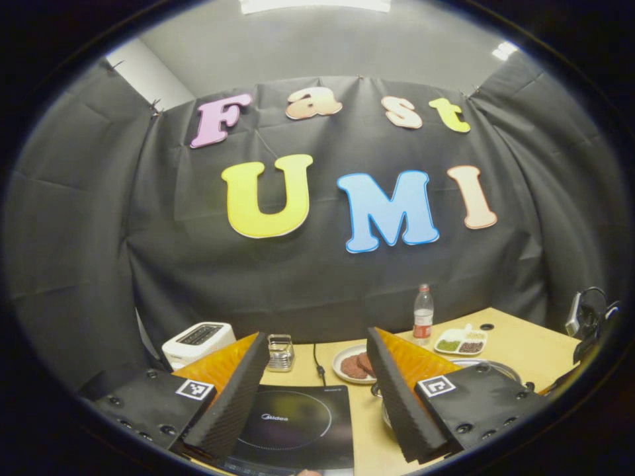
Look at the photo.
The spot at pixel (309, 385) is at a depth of 43 centimeters.
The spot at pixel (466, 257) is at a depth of 69 centimeters.
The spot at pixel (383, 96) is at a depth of 86 centimeters.
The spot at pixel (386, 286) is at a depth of 71 centimeters.
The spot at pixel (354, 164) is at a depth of 76 centimeters.
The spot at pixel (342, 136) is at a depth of 79 centimeters.
